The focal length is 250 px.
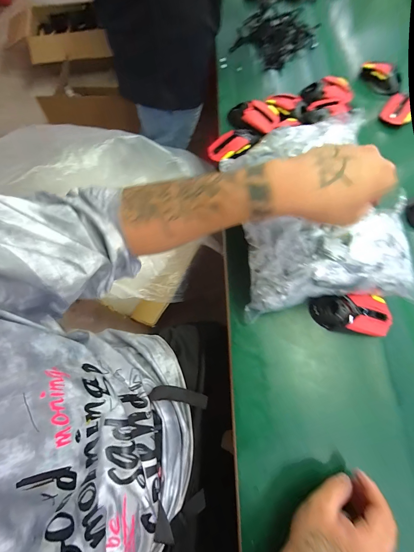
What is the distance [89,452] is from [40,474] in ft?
0.193

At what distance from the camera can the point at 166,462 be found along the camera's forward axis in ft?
1.160

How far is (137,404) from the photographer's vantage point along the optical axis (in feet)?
1.110

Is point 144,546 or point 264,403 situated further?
point 264,403

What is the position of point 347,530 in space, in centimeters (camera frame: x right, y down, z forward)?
(15.3, 27.7, 27.0)

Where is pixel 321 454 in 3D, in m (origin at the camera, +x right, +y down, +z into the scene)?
(0.164, 0.255, 0.354)

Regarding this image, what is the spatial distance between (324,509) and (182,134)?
85.2cm

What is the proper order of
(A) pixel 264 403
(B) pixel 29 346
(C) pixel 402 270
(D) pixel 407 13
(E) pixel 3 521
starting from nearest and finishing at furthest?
1. (E) pixel 3 521
2. (B) pixel 29 346
3. (C) pixel 402 270
4. (A) pixel 264 403
5. (D) pixel 407 13

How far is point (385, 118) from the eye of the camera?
0.570 metres

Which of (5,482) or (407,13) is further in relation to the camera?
(407,13)

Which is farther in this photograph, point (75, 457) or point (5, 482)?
point (75, 457)

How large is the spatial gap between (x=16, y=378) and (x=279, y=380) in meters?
0.341

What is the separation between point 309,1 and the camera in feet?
2.294

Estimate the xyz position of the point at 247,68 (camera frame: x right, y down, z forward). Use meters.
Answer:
(0.107, -0.550, 0.656)

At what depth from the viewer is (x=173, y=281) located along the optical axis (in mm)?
616

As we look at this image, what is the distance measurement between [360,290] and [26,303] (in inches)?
16.48

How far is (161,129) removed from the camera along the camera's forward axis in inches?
27.75

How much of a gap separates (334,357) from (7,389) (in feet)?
1.366

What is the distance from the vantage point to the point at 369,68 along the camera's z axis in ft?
1.950

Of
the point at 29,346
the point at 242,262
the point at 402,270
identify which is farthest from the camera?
the point at 242,262

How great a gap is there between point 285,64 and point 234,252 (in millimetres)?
507

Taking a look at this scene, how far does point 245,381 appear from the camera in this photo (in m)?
0.398

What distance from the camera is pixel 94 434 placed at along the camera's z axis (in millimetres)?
258
